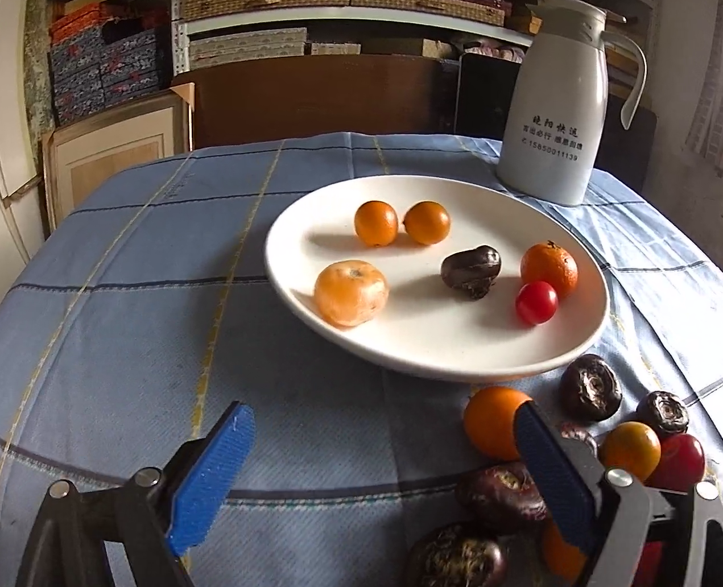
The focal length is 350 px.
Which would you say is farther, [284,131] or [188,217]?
[284,131]

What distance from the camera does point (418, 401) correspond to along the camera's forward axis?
0.606ft

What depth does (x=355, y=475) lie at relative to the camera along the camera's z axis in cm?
15.1

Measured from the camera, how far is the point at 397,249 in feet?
0.947

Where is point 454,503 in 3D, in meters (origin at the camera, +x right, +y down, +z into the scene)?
(0.043, 0.098, 0.139)

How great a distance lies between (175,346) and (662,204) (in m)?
1.749

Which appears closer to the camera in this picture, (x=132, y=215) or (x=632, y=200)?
(x=132, y=215)

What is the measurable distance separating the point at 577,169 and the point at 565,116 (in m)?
0.077

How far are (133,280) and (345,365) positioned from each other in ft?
0.680

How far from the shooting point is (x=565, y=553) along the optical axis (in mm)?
95

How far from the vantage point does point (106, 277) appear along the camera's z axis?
26.4cm

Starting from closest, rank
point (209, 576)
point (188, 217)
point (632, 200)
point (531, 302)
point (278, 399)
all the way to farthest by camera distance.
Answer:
point (209, 576), point (278, 399), point (531, 302), point (188, 217), point (632, 200)

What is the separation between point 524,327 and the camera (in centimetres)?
22.0

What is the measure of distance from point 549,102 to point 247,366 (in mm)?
444

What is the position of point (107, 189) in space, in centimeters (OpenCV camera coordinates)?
(-40.4, -17.0, 42.9)

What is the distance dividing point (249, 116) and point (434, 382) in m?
1.110

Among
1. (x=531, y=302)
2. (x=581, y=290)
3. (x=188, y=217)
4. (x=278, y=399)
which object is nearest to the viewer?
(x=278, y=399)

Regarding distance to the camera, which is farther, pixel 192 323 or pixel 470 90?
pixel 470 90

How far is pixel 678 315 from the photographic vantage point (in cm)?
24.5

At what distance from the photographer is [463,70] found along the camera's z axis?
94.1 cm

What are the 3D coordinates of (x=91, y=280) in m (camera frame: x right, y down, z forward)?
(-0.257, -0.017, 0.260)

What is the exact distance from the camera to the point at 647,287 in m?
0.279

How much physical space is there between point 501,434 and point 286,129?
3.738 ft
